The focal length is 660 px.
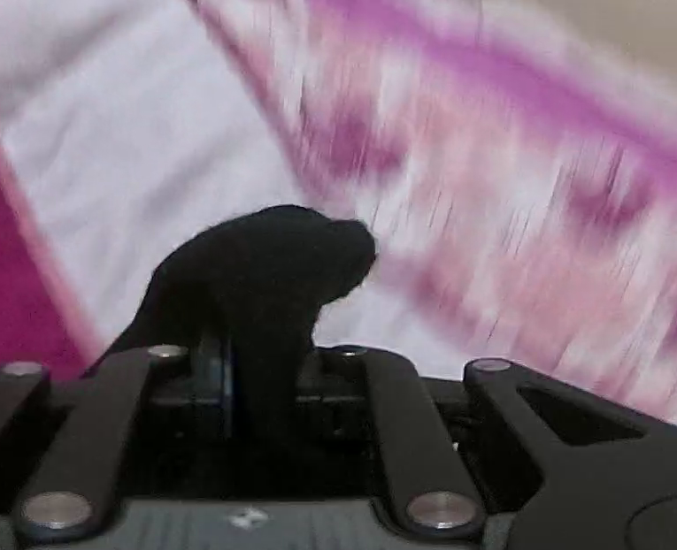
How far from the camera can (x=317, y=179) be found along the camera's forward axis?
1.639ft

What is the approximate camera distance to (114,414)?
81 millimetres

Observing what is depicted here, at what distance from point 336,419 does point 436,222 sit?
416 millimetres

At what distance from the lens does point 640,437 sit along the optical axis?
0.08m

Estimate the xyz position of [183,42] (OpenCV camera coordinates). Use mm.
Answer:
(-128, -193, 512)

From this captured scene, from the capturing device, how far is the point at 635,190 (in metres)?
0.57

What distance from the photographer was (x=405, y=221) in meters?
0.50

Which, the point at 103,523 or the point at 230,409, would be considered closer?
the point at 103,523

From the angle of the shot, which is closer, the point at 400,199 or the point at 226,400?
the point at 226,400

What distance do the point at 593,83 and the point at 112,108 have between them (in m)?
0.54

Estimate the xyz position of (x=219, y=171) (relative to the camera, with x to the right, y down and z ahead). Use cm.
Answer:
(-8.6, -7.4, 46.5)

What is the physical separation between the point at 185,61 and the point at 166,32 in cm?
3.8

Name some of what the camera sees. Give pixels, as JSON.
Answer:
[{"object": "floral band", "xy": [506, 148]}, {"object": "black sock", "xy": [272, 271]}]

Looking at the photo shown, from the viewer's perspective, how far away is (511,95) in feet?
2.21

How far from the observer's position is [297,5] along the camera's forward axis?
626mm

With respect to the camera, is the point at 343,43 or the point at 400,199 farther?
the point at 343,43

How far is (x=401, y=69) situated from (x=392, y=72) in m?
0.01

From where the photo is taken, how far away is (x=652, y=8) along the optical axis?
1.62 m
